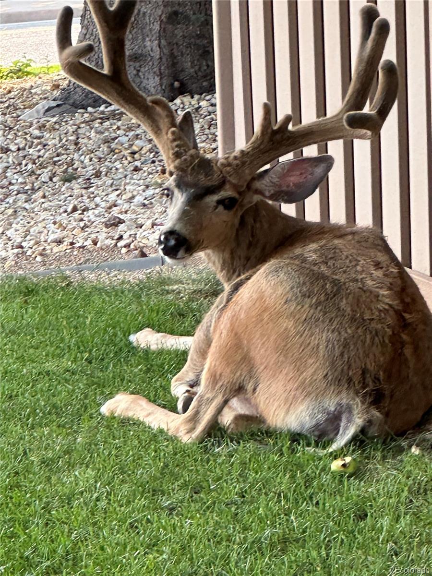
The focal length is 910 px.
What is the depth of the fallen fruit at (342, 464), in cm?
390.4
